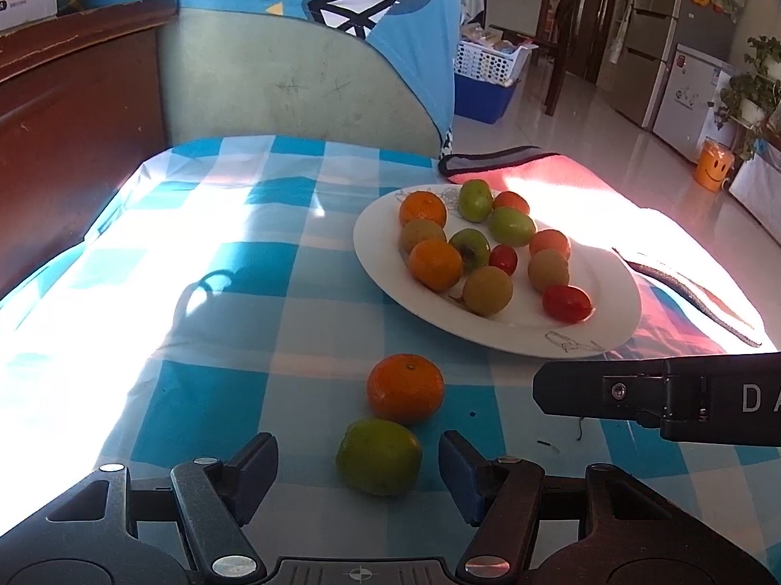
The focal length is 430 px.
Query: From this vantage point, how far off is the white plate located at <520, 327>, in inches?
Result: The white plate located at <520, 327> has a depth from the camera of 9.0 inches.
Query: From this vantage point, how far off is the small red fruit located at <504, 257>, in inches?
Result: The small red fruit located at <504, 257> has a depth from the camera of 10.2 inches.
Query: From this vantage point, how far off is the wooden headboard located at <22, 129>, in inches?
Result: The wooden headboard located at <22, 129> has a depth from the camera of 7.4 inches.
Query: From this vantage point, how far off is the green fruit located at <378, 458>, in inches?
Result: The green fruit located at <378, 458> has a depth from the camera of 6.1 inches.
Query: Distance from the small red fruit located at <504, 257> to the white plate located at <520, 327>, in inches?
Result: Straight-line distance, the white plate located at <520, 327> to the small red fruit located at <504, 257>: 2.2 inches.
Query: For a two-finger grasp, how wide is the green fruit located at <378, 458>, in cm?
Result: The green fruit located at <378, 458> has a width of 3.1 centimeters.
